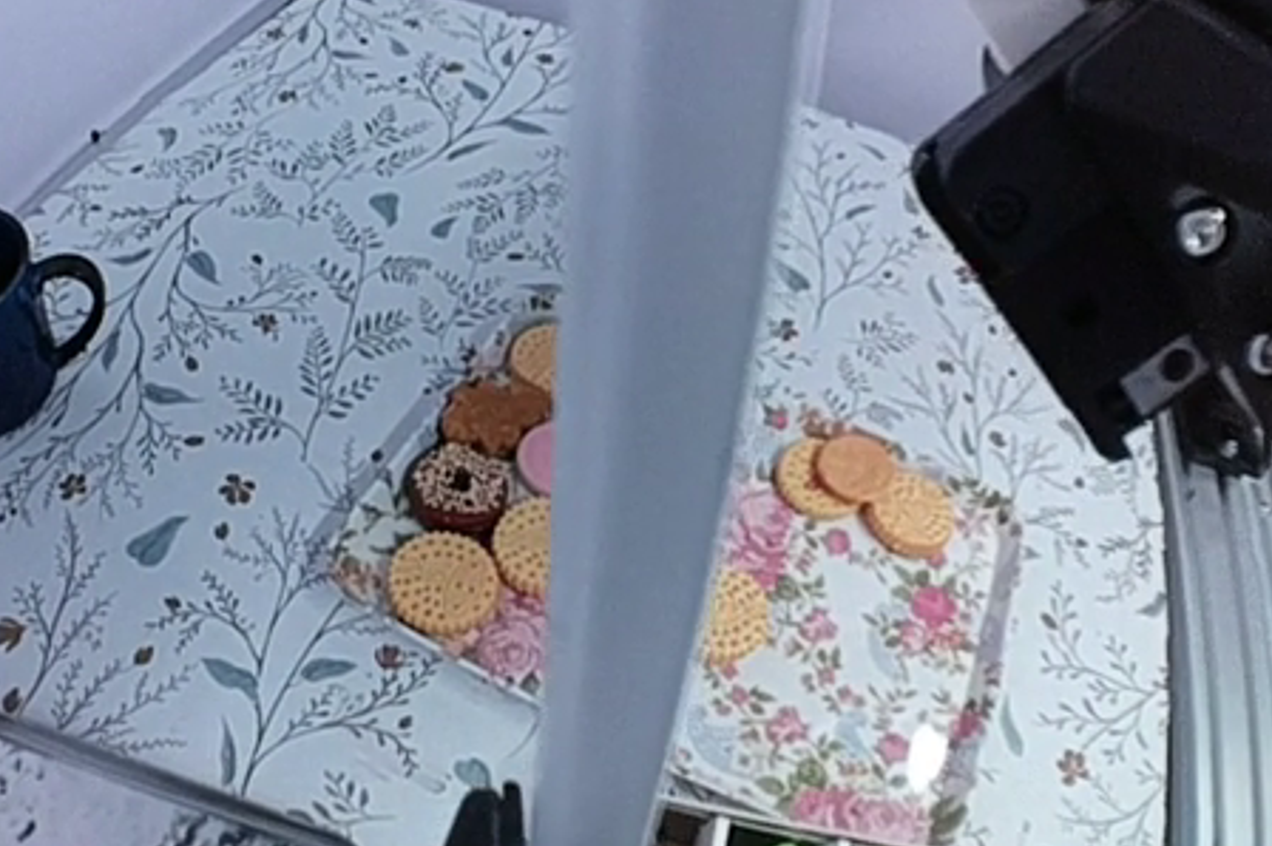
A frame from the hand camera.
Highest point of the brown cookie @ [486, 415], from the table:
1.9 centimetres.
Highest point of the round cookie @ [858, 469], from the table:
1.8 centimetres.
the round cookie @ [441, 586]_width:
4.5 centimetres.
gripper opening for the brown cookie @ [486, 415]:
4.6 centimetres.
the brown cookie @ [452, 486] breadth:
4.3 centimetres.
